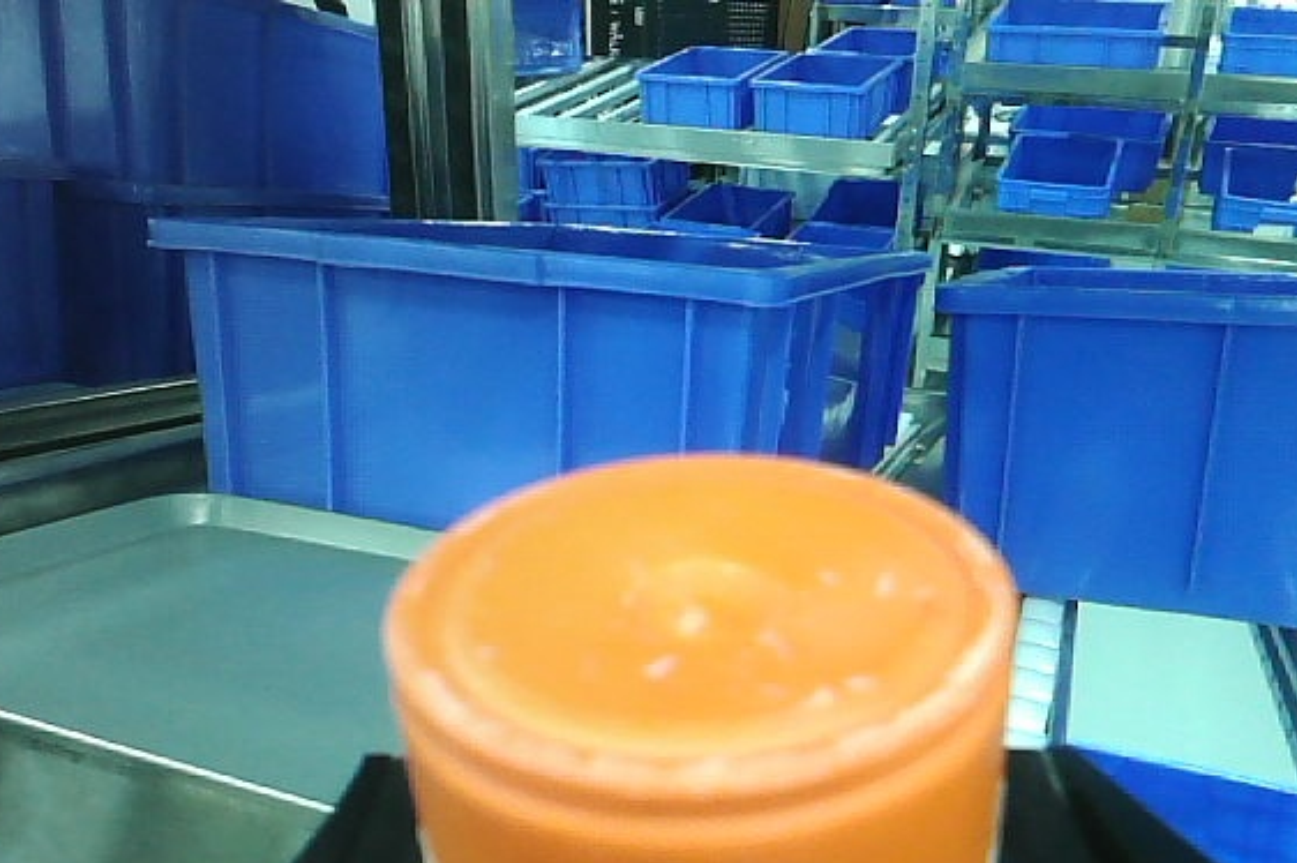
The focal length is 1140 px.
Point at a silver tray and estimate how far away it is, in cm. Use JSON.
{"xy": [176, 626], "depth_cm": 49.3}
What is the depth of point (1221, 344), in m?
0.57
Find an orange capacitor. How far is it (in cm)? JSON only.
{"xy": [700, 739], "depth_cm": 7.0}
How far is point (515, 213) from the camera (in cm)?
95.9
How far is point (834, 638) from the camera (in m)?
0.08
